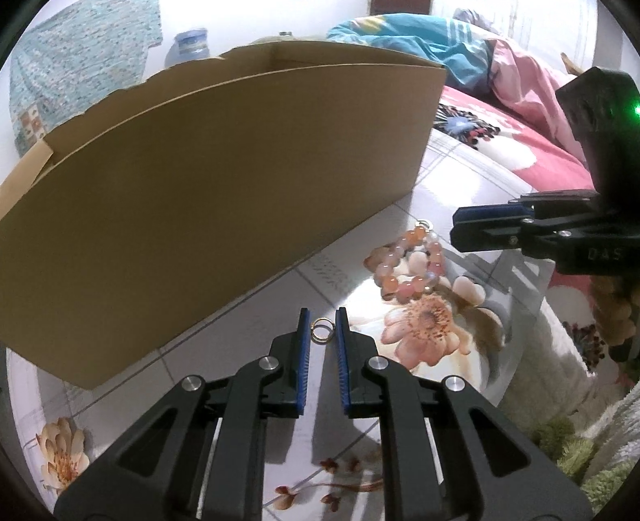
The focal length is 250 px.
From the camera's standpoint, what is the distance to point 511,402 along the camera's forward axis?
3.86 inches

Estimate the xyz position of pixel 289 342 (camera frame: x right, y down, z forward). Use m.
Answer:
(-0.012, 0.032, 0.095)

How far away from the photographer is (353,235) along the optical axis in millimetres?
174

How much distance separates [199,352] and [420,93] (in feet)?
0.642

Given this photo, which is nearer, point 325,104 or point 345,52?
point 325,104

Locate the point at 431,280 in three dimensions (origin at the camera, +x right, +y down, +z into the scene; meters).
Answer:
(0.072, 0.013, 0.150)

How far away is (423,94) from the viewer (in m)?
0.118

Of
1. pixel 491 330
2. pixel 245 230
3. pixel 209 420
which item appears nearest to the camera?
pixel 209 420

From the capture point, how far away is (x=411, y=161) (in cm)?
16.7

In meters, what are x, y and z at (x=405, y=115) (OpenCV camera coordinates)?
(0.050, -0.084, 0.123)

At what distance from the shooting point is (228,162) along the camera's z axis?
78mm

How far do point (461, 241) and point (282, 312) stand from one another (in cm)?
11.3

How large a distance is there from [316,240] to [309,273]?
2.1 cm

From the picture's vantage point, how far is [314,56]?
0.627ft

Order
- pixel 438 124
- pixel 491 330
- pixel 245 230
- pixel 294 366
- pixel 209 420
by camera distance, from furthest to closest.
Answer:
pixel 438 124, pixel 491 330, pixel 245 230, pixel 294 366, pixel 209 420

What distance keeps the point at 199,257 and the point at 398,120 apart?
5.00 inches

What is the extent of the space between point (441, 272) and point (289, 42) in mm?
284

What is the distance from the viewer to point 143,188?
0.203 ft

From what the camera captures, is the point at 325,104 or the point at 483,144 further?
the point at 483,144

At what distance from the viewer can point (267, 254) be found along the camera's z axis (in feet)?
0.432

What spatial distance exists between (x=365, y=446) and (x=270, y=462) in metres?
0.046

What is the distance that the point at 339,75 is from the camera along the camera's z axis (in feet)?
0.253

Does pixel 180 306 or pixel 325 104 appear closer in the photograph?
pixel 325 104
